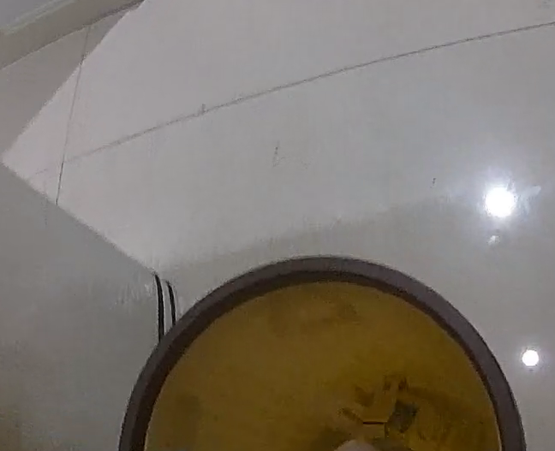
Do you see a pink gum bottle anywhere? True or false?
False

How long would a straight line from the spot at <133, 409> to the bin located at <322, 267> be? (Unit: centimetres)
approx 14.9 centimetres

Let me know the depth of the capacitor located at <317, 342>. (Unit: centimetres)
I can't answer that: there isn't a capacitor in the photo.

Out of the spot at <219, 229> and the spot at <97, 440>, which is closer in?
The spot at <97, 440>, it seems.

